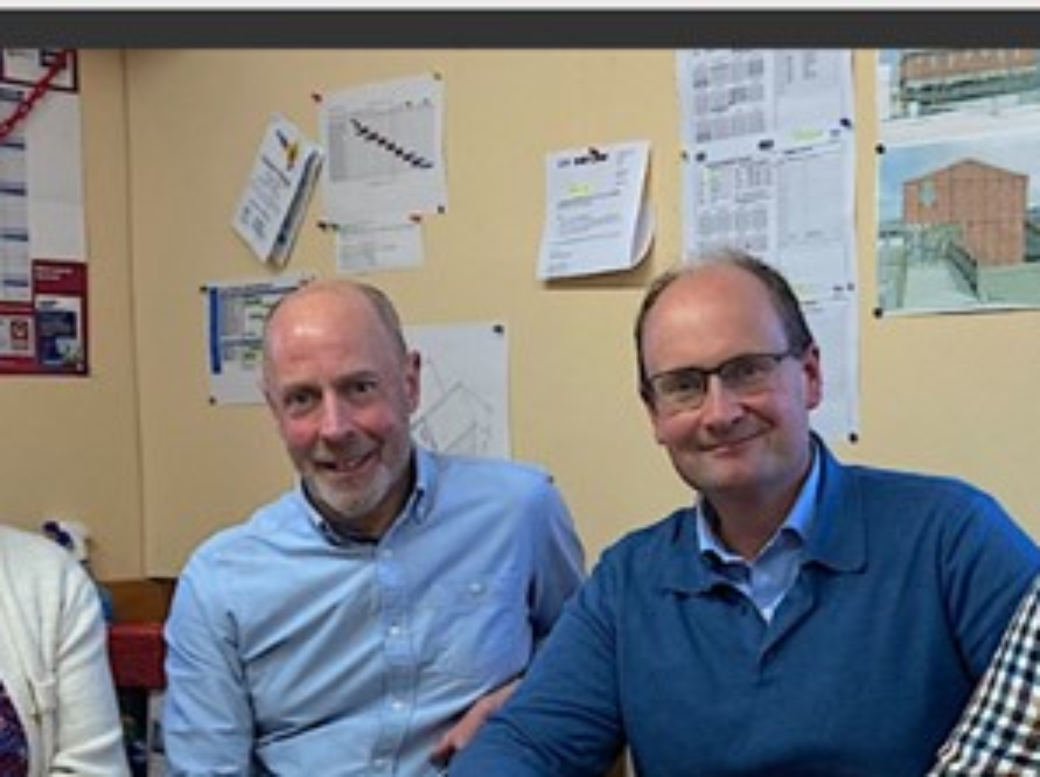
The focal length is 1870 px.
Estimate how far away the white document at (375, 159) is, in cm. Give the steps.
Opposite edges: (383, 80), (383, 223)
Real size ~ 23.4 cm
Apparent size = 223 - 80 = 143 px
Depth = focal length * real size / apparent size = 1870 * 23.4 / 143 = 306.0 cm
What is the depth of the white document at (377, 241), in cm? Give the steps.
Opposite edges: (333, 250), (424, 242)
Real size ~ 15.1 cm
Apparent size = sqrt((424 - 333)**2 + (250 - 242)**2) = 91 px
Depth = focal length * real size / apparent size = 1870 * 15.1 / 91 = 310.3 cm
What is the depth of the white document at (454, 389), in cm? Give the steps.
Opposite edges: (460, 323), (460, 454)
Real size ~ 21.2 cm
Apparent size = 454 - 323 = 131 px
Depth = focal length * real size / apparent size = 1870 * 21.2 / 131 = 302.6 cm
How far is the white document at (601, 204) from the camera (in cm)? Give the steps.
Opposite edges: (594, 145), (594, 278)
Real size ~ 19.9 cm
Apparent size = 278 - 145 = 133 px
Depth = focal length * real size / apparent size = 1870 * 19.9 / 133 = 279.8 cm
